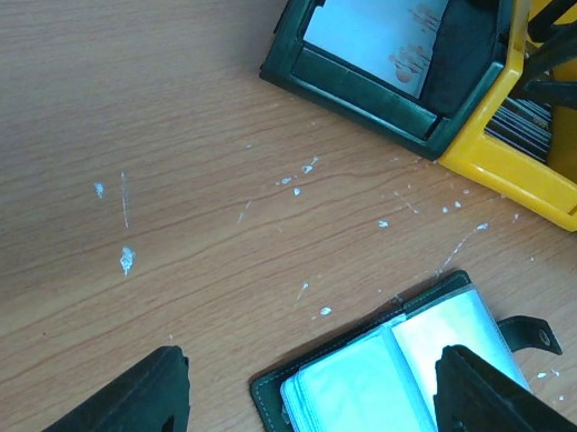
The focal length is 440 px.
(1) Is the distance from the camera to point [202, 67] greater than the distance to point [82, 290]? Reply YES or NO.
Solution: YES.
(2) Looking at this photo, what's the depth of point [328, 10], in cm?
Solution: It's 28.8 cm away.
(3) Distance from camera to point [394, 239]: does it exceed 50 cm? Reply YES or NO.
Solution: NO.
